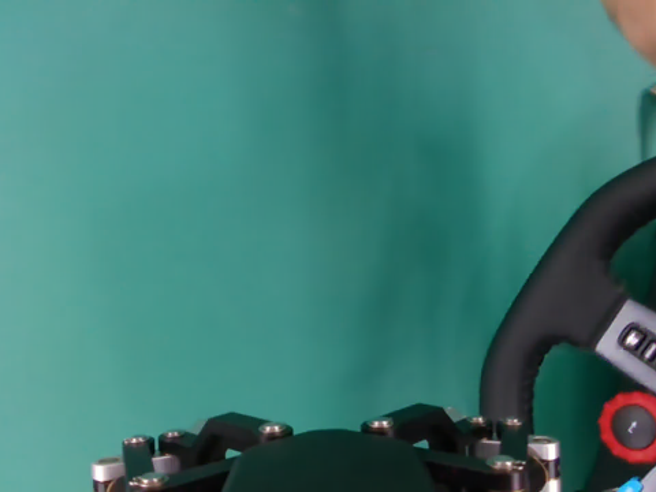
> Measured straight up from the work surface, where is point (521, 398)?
9.2 cm
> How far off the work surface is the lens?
44.6 cm
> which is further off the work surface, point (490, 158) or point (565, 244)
Point (565, 244)
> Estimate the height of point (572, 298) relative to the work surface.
10.5 cm
